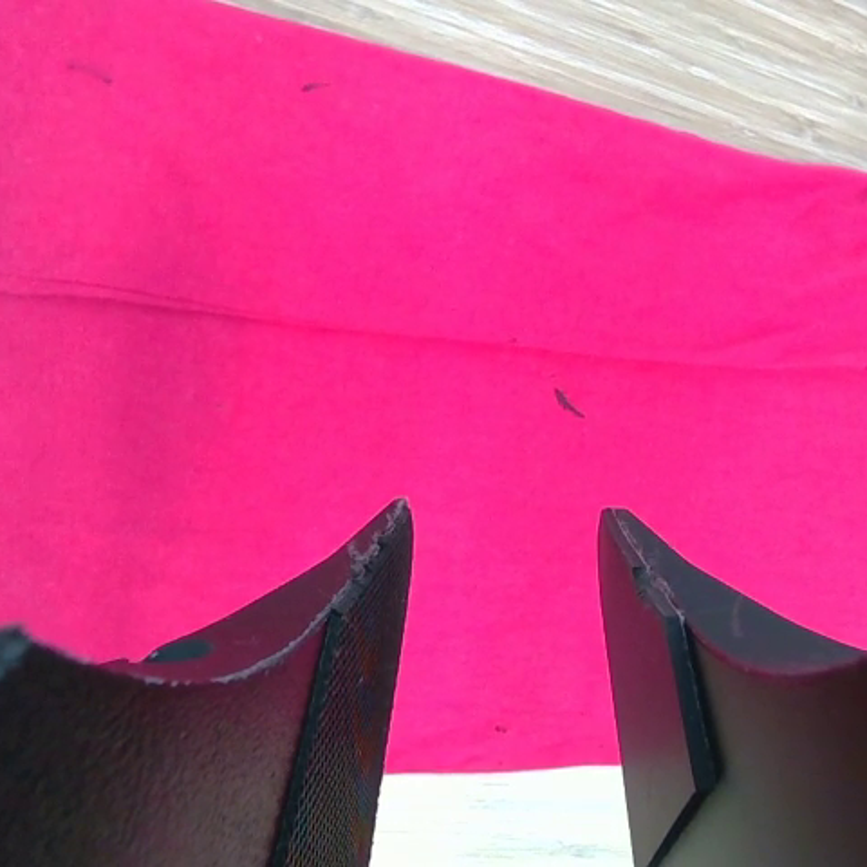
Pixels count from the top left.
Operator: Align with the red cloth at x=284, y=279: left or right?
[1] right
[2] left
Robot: 2
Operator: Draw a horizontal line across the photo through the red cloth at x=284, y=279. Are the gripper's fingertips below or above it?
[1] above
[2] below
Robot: 2
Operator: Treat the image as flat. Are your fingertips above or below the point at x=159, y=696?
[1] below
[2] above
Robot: 2
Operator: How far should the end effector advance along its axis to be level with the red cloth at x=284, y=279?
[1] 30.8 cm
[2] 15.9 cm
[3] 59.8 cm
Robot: 2
